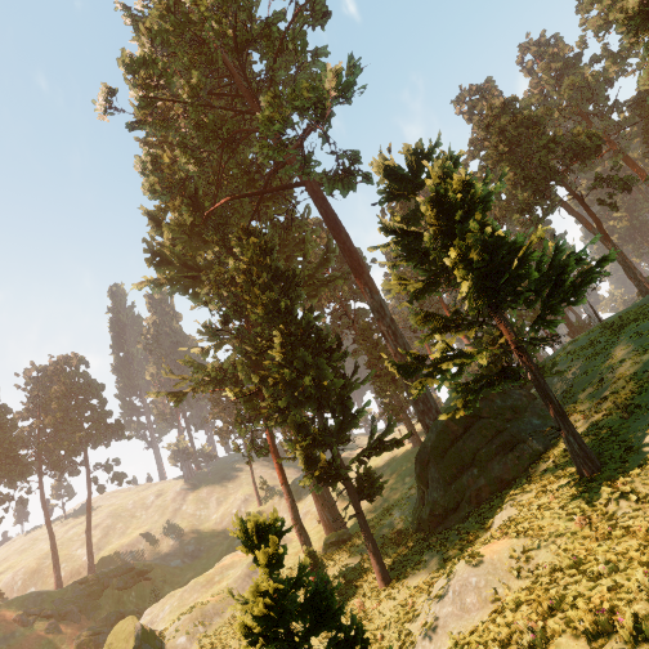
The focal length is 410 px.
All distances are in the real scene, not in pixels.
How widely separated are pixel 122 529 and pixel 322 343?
224 feet

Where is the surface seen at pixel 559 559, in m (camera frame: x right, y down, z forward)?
(6.38, 6.44, 11.08)

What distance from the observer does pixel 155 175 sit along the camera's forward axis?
3549 centimetres

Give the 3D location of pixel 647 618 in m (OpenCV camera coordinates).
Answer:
(5.94, 5.45, 7.50)

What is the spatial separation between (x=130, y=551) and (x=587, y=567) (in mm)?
71255

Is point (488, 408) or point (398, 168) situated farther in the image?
point (488, 408)

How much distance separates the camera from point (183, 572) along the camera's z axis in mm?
54416

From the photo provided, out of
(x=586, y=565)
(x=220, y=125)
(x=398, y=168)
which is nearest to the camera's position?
(x=586, y=565)

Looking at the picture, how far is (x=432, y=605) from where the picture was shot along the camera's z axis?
14.9 metres

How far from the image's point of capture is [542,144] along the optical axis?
38.8m

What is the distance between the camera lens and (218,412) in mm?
66043

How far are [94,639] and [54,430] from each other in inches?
1396

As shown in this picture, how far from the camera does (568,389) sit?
2648 centimetres

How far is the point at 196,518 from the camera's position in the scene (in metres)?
68.9

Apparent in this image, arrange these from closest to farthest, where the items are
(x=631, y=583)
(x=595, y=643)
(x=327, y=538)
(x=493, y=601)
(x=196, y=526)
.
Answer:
(x=595, y=643), (x=631, y=583), (x=493, y=601), (x=327, y=538), (x=196, y=526)

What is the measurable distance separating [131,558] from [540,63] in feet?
326

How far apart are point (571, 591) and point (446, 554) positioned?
410 inches

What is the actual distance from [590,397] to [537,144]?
25956 millimetres

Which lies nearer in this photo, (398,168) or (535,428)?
(398,168)

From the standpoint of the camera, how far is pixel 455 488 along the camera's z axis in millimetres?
23268

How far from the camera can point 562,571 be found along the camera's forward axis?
10918 mm

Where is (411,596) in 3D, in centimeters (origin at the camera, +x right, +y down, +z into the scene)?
(385, 1221, 1770)

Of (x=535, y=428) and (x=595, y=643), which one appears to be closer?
(x=595, y=643)
